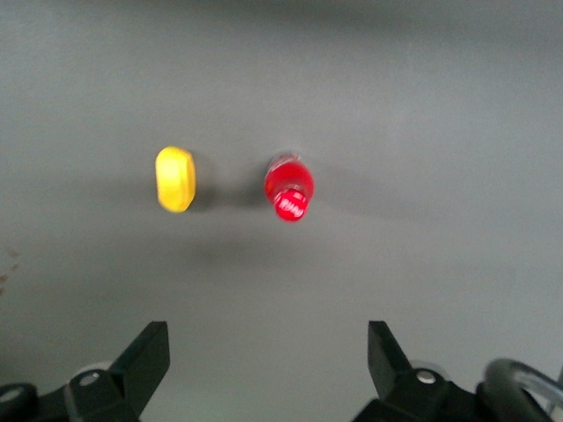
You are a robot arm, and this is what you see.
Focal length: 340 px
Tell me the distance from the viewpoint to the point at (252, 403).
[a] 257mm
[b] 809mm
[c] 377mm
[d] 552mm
d
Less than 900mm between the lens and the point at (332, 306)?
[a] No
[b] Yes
b
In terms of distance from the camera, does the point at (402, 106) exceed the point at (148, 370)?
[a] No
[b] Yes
b
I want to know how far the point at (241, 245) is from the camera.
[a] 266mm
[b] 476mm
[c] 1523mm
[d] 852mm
b
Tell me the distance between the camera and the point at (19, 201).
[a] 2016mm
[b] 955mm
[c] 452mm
c
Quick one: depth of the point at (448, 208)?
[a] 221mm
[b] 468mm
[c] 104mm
b
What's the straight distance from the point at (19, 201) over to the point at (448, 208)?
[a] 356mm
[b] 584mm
b
